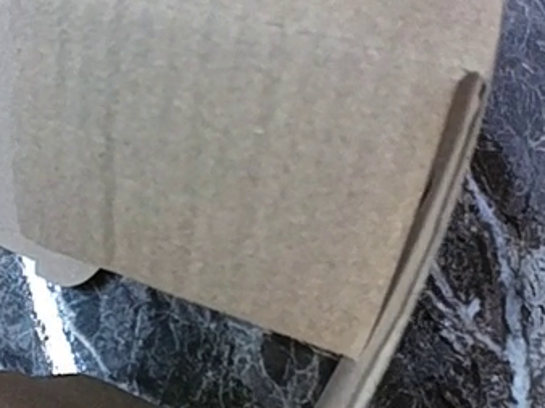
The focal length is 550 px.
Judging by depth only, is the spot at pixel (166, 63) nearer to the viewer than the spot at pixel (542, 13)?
Yes
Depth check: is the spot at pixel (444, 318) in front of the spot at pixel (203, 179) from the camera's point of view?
No
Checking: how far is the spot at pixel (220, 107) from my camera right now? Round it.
It's roughly 6 centimetres from the lens.
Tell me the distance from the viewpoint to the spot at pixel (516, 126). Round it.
I'd say 15 centimetres.
